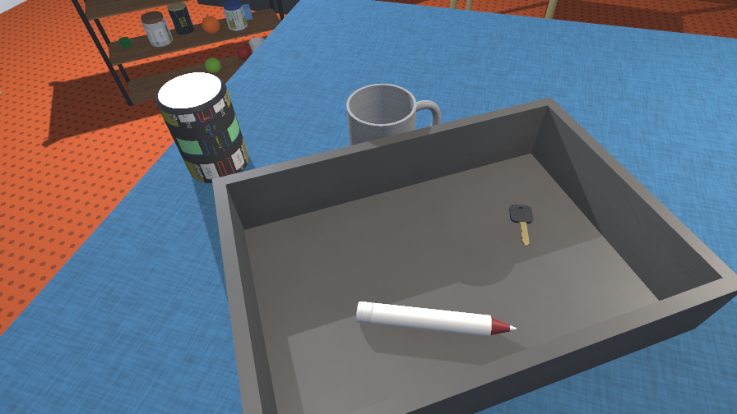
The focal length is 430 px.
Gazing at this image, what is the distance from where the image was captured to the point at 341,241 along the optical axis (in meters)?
0.456

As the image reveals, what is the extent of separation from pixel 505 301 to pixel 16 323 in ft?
1.521

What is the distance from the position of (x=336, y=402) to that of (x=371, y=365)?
0.042 m

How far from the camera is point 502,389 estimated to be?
31.5 centimetres

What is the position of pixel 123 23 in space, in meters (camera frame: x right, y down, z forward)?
(-1.298, -0.975, 2.284)

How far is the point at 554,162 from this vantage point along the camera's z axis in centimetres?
49.5

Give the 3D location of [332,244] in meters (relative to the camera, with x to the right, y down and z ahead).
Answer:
(-0.038, 0.039, 0.454)

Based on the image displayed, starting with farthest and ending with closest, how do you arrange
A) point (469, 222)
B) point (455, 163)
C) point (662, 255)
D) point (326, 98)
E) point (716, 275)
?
point (326, 98)
point (455, 163)
point (469, 222)
point (662, 255)
point (716, 275)

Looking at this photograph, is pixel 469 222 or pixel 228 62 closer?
pixel 469 222

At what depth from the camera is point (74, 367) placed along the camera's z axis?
379 mm

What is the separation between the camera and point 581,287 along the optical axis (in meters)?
0.412

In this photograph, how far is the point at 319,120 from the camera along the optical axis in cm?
59.6

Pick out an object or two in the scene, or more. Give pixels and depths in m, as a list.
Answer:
- key (521,219): 0.464 m
- can (203,125): 0.454 m
- marker (430,319): 0.376 m

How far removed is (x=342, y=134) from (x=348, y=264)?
20.9 centimetres

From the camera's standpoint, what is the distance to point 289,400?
353 mm

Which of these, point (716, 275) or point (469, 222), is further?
point (469, 222)

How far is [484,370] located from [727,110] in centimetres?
55.7

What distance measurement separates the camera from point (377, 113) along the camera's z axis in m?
0.523
